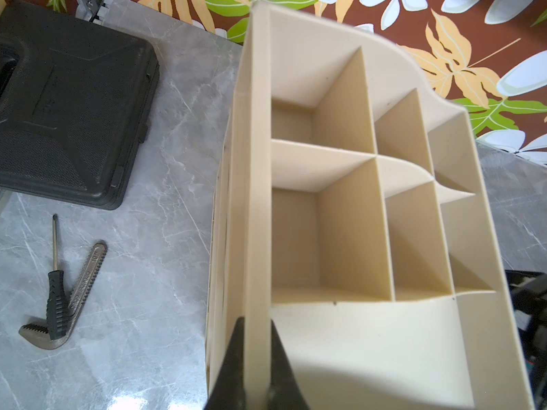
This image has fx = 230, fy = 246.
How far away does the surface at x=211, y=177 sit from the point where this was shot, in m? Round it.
I'd say 0.36 metres.
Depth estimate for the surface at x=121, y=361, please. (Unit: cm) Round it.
I'd say 28 centimetres.
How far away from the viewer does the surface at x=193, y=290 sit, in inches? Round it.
Its depth is about 13 inches.
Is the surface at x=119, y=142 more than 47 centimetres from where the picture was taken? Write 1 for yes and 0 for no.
0
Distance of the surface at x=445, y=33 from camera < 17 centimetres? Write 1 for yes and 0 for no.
0
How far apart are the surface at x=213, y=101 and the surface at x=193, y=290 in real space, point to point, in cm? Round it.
Somewhere around 29 centimetres.
